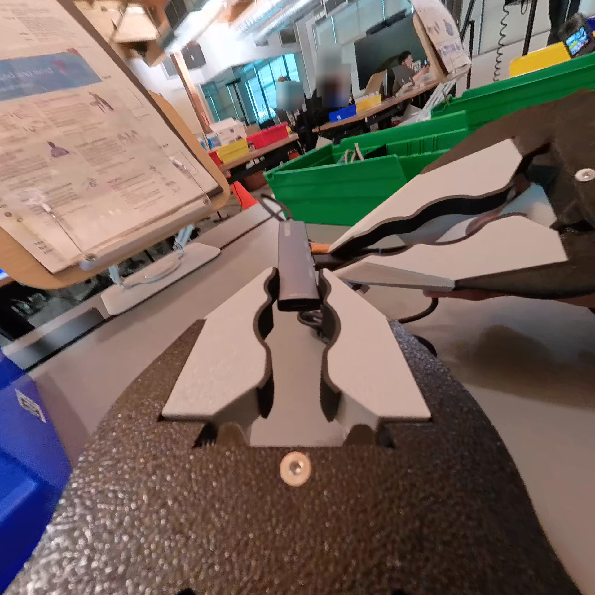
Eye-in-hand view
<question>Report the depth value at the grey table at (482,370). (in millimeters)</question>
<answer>172 millimeters.</answer>
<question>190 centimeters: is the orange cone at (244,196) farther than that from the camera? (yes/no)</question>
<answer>Yes.</answer>
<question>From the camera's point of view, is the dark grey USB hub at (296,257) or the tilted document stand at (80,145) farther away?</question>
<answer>The tilted document stand.</answer>
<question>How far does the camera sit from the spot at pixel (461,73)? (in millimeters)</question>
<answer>935 millimeters.</answer>
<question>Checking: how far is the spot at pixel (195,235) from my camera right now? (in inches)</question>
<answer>82.8 inches.</answer>
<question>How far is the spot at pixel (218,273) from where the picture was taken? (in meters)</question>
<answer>0.434 meters.</answer>
